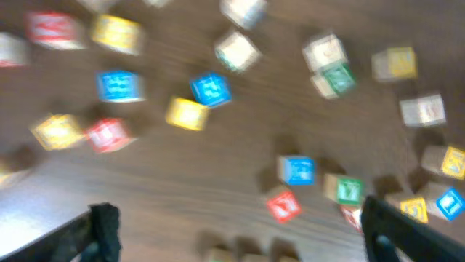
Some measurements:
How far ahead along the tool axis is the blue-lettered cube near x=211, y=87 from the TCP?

About 19 cm.

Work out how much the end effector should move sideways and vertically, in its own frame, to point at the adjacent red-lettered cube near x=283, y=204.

It's 6 cm to the right and 13 cm down in the gripper's frame.

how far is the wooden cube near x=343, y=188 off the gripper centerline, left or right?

Maybe 13 cm to the right.

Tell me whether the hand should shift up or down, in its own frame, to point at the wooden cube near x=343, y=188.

In gripper coordinates, pointing straight at the wooden cube near x=343, y=188 requires the gripper to move down.

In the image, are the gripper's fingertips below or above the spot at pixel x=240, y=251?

The gripper's fingertips appear above the spot at pixel x=240, y=251 in the image.

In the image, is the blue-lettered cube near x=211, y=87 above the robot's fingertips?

Yes.

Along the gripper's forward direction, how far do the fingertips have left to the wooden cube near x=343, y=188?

It's 15 cm.

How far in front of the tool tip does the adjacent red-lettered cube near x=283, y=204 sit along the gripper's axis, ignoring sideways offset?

I'd say 14 cm.

